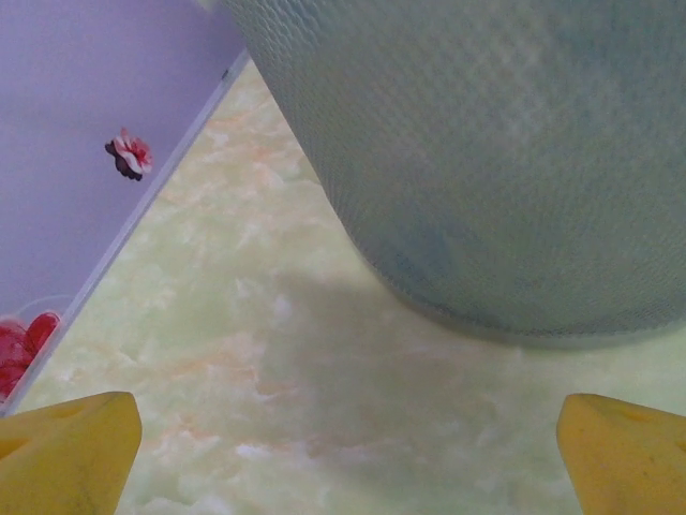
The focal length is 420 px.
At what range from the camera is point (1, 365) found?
28.4 centimetres

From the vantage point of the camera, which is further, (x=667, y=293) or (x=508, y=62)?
(x=667, y=293)

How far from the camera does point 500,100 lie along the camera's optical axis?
8.0cm

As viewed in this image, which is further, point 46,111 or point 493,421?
point 46,111

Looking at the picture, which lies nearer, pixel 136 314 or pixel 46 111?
pixel 136 314

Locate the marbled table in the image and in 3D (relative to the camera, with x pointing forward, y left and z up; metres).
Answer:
[182,247], at (0.264, 0.101, 0.006)

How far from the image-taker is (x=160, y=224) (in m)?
0.281

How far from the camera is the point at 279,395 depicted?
0.640 ft

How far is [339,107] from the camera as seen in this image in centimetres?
10.4

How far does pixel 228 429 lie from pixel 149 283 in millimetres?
110

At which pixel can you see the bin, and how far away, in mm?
(482,162), 94 mm

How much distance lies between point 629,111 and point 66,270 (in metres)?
0.359

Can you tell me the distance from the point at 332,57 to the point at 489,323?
0.119 metres

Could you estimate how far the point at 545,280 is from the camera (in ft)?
0.438

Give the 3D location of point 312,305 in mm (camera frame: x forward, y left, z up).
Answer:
(217, 16, -25)

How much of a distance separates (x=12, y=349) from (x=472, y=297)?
312 millimetres

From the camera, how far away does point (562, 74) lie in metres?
0.072

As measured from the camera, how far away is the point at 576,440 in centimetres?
8.3

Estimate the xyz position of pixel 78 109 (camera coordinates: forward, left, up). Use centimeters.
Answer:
(31.0, 19.6, 10.9)
